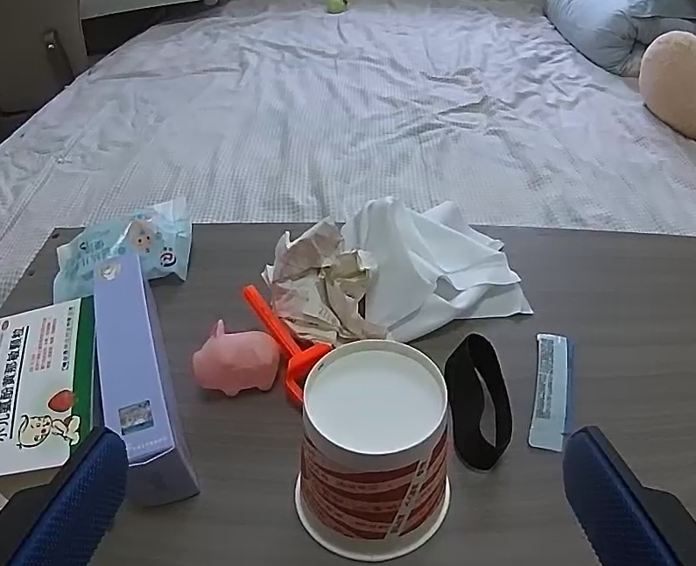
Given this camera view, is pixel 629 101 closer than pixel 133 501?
No

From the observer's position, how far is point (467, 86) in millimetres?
906

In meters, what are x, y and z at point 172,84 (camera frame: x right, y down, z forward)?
(-0.339, -0.385, 0.955)

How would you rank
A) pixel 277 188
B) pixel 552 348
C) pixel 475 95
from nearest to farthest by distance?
pixel 552 348, pixel 277 188, pixel 475 95

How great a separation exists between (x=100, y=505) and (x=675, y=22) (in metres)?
1.28

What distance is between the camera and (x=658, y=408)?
0.888ft

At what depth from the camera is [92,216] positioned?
60.4 centimetres

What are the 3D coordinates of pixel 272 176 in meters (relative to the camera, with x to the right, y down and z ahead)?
(-0.093, -0.132, 0.657)

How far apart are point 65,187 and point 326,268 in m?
0.53

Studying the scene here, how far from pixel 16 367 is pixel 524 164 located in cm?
63.2

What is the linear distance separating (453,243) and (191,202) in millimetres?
369

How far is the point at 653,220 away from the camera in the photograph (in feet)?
1.94

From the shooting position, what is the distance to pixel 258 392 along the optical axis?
0.961 feet

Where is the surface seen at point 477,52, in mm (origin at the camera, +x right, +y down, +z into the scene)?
(283, -506, 1081)

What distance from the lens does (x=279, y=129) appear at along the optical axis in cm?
76.4

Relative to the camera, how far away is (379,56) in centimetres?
103.2

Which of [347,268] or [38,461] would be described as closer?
[38,461]

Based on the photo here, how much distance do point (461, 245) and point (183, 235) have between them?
0.640 feet

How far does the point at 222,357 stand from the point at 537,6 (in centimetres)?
169.8

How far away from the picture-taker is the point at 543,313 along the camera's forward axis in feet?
1.09

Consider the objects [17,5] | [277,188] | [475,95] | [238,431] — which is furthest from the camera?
[17,5]

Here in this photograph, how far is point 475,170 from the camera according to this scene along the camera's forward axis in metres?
0.67
